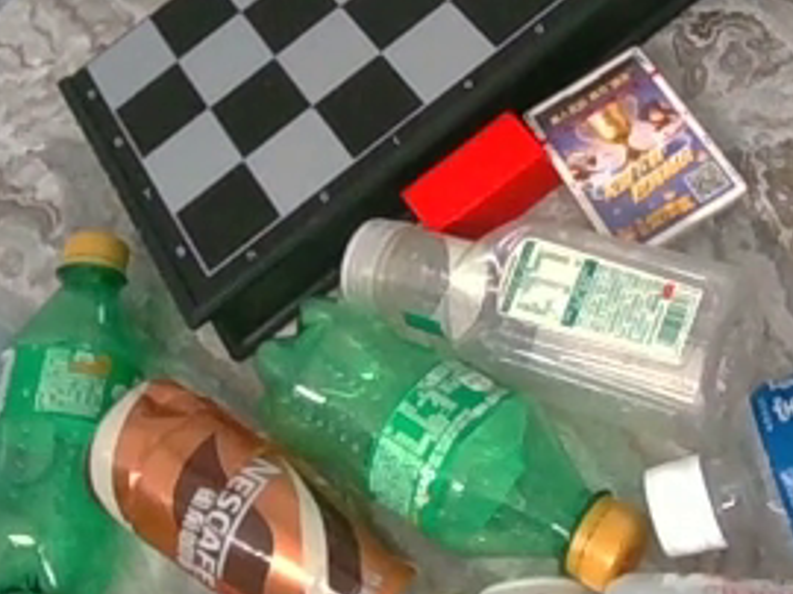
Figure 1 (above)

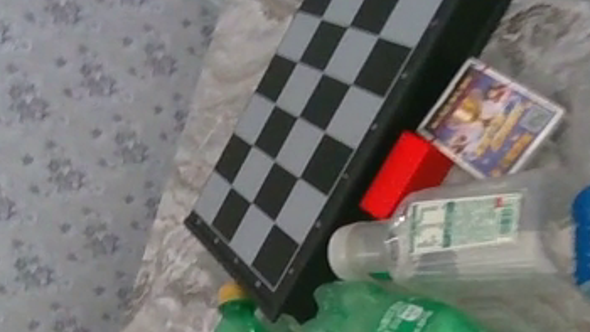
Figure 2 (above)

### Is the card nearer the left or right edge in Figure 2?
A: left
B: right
B: right

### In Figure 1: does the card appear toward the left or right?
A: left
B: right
B: right

